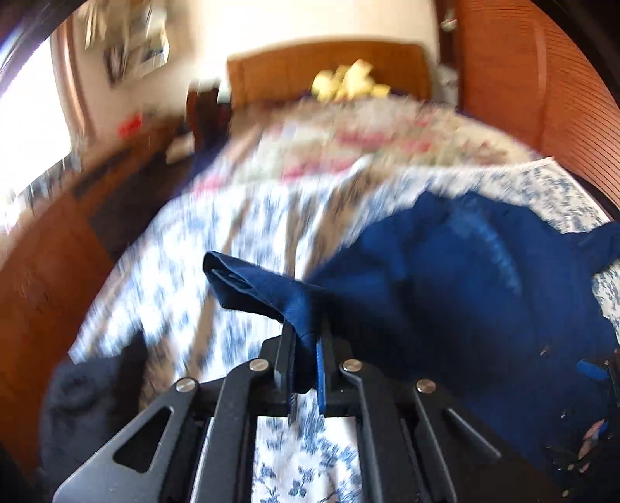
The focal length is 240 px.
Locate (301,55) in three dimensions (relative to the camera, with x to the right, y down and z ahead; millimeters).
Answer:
(-44, -1379, 1190)

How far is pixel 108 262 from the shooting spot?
2.532ft

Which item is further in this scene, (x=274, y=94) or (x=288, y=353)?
(x=274, y=94)

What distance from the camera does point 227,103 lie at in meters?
1.336

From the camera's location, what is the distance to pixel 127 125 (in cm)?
104.1

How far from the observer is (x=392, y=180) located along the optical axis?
20.55 inches

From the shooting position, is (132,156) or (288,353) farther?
(132,156)

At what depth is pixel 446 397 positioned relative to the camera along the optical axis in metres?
0.054

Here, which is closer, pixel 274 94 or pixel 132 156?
pixel 132 156

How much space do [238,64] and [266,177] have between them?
1310mm

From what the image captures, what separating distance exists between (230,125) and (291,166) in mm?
787

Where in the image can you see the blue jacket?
(446, 279)

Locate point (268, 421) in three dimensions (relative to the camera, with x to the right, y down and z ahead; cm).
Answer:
(-4.1, 17.2, 20.1)

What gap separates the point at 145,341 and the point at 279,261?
244 mm

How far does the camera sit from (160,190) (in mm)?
921

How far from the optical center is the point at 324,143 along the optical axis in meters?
0.796

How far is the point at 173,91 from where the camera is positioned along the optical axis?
1.294 metres

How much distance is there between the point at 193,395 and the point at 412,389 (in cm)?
6.7
